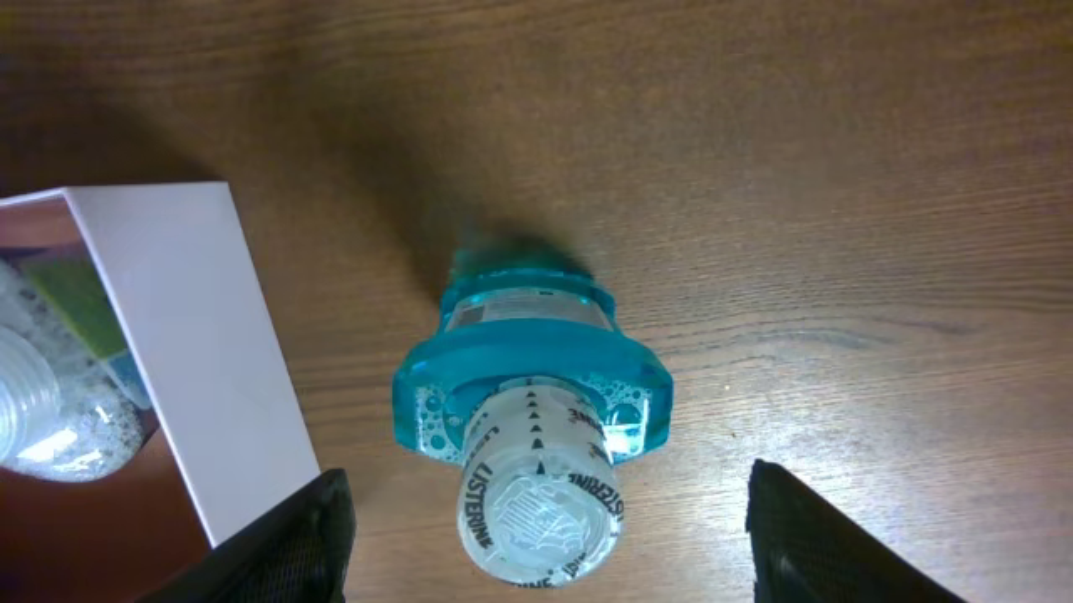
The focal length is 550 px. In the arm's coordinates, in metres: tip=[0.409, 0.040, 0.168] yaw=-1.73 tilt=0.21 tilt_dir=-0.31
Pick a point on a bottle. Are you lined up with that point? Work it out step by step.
Bottle: pixel (530, 392)
Spot straight below the gripper: (530, 492)
Offset right in the picture ≈ 0.001 m
Offset up in the picture ≈ 0.009 m
Picture right, in the arm's axes = (cos(yaw), sin(yaw)) = (cos(-1.73), sin(-1.73)) = (-0.159, -0.987)
Picture up, in the arm's axes = (-sin(yaw), cos(yaw)) = (0.987, -0.159)
Move = offset right * picture right + offset up * picture up = 0.001 * (-0.159, -0.987) + 0.009 * (0.987, -0.159) = (0.009, -0.002) m
New position = tip + move = (0.409, 0.040) + (0.009, -0.002) = (0.418, 0.038) m
Length of the move = sqrt(0.009^2 + (-0.002)^2) = 0.009 m
Lined up (within 0.02 m)? 0.009 < 0.02, so yes
